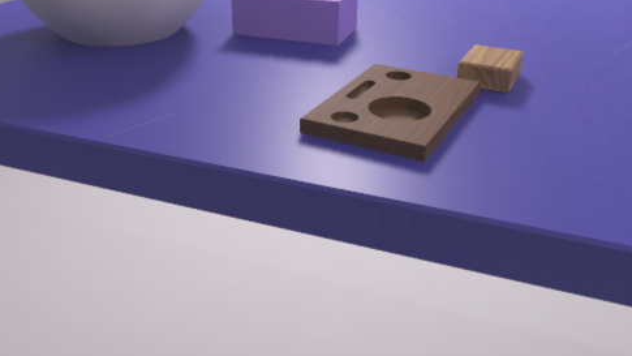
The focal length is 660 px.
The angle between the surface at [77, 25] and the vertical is 37°.
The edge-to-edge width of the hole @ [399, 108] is 0.04 m.
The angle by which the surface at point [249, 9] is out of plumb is 0°.
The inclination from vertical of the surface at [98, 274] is 90°.
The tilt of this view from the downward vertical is 61°.
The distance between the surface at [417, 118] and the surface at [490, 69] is 0.07 m.
